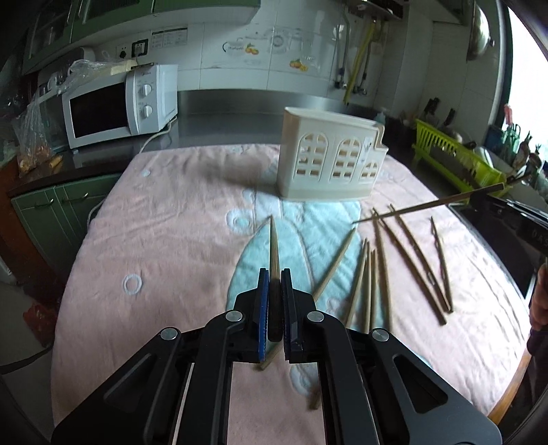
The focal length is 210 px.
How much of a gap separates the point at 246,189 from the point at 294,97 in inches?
32.46

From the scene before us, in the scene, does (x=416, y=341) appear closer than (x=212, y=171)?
Yes

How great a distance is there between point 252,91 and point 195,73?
29.8cm

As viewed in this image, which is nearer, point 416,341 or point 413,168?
point 416,341

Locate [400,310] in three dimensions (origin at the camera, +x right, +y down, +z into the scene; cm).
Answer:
(15.1, 10.9, 20.8)

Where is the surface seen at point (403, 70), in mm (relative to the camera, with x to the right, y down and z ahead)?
(688, -818, 760)

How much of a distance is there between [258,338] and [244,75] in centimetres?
106.5

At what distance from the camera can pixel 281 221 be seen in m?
0.30

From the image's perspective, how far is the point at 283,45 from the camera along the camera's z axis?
0.75 meters

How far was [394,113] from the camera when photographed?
3.072 feet

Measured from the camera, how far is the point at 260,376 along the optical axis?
0.15 m

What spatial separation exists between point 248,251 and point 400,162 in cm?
71.6

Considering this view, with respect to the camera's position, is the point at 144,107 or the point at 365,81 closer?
the point at 144,107

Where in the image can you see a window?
(527, 86)

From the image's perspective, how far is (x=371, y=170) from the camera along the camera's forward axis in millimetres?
349

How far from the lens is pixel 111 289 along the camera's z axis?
0.18m

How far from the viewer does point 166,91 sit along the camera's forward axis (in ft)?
1.90

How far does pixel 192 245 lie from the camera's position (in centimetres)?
24.8
